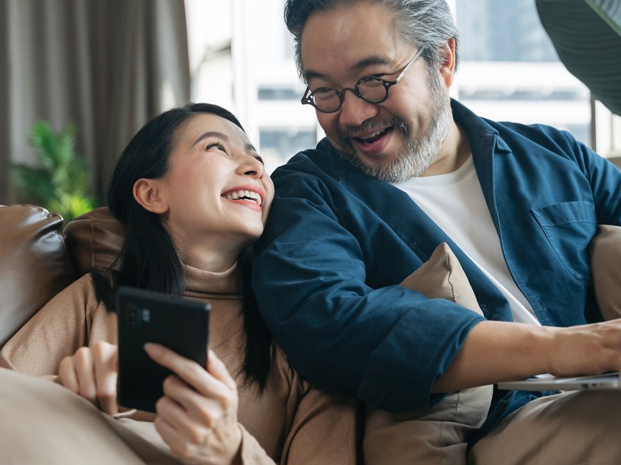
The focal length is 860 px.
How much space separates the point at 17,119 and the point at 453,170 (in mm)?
4387

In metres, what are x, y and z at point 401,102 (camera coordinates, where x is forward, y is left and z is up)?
(1.72, -0.18, 0.26)

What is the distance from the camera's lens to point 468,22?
4746 millimetres

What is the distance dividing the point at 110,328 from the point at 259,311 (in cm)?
27

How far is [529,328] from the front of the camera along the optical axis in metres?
1.19

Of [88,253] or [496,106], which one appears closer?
[88,253]

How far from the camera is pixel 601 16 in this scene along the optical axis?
86.3 inches

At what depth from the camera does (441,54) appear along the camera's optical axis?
72.9 inches

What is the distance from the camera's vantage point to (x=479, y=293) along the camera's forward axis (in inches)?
59.0

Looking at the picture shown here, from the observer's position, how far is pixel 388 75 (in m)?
1.71

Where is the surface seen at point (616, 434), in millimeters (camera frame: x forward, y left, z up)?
(1083, -388, -256)

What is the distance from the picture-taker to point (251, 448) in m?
1.10

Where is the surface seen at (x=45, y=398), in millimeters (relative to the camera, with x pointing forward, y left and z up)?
(955, 294, -184)

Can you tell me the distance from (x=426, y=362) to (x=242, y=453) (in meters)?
0.29

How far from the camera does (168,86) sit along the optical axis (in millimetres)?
5185

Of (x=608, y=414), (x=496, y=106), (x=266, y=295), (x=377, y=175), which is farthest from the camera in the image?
(x=496, y=106)

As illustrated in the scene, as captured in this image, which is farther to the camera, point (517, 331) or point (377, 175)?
point (377, 175)

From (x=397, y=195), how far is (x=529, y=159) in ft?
1.03

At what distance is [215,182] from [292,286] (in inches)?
12.3

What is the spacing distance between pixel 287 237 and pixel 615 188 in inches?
30.3

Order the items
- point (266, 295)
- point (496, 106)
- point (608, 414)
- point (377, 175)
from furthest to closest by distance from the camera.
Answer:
point (496, 106)
point (377, 175)
point (266, 295)
point (608, 414)

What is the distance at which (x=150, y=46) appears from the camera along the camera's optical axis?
17.3ft

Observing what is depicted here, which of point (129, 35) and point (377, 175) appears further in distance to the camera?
point (129, 35)
